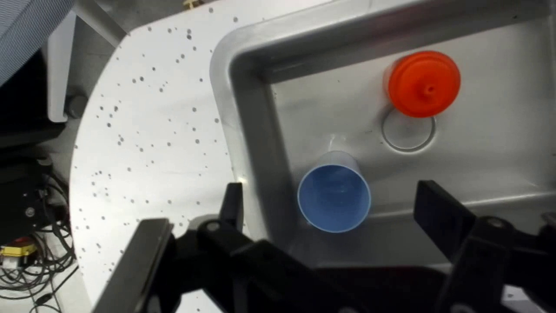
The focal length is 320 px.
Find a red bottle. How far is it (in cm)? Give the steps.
Location: (423, 84)
Edge pixels: (423, 51), (423, 118)
Span in pixels = 118 - 51 = 67 px
Actual span ≈ 3.4 cm
Distance = focal length · actual span / span in pixels = 320 · 3.4 / 67 = 16.2 cm
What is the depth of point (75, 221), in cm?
27.5
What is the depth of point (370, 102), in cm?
26.0
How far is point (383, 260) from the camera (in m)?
0.218
